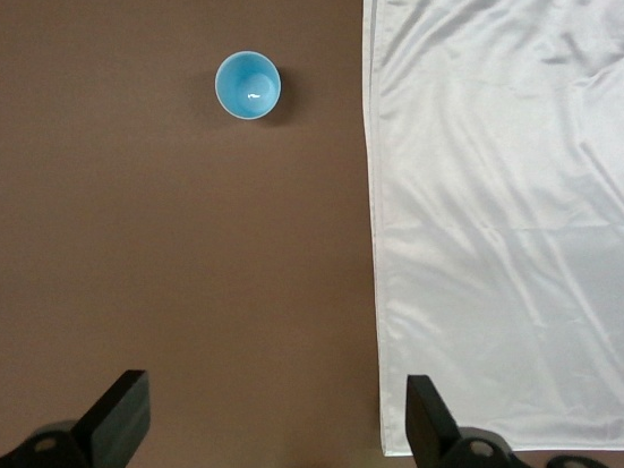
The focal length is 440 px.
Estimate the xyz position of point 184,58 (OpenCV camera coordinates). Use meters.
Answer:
(-0.171, -0.235, 0.580)

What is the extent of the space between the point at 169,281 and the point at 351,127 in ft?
1.121

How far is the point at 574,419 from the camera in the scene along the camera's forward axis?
67.4 centimetres

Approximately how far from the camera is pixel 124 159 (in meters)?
0.606

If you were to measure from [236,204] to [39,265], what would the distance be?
30.8 cm

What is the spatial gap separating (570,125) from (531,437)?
46.9 centimetres

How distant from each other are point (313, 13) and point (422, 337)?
0.478m

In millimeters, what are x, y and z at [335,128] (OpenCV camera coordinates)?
(32, -143, 596)

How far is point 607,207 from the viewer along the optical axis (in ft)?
2.004

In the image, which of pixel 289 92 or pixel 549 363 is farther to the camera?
pixel 549 363

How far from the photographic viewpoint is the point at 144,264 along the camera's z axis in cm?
63.5

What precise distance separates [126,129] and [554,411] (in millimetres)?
757

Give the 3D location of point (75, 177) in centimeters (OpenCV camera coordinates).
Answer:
(-33.5, -8.0, 61.1)

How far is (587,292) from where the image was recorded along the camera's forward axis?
0.636 metres

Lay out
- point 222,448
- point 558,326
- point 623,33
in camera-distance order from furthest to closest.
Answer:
point 222,448 → point 558,326 → point 623,33

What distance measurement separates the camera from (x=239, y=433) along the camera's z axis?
688mm

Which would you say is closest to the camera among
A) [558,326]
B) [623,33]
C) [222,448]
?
[623,33]

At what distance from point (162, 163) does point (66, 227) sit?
17.2 cm

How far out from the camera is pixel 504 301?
0.640 meters

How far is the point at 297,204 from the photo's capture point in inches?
24.29

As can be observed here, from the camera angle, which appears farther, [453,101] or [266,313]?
[266,313]

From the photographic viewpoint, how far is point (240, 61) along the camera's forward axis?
1.721 ft

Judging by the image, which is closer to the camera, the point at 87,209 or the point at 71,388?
the point at 87,209
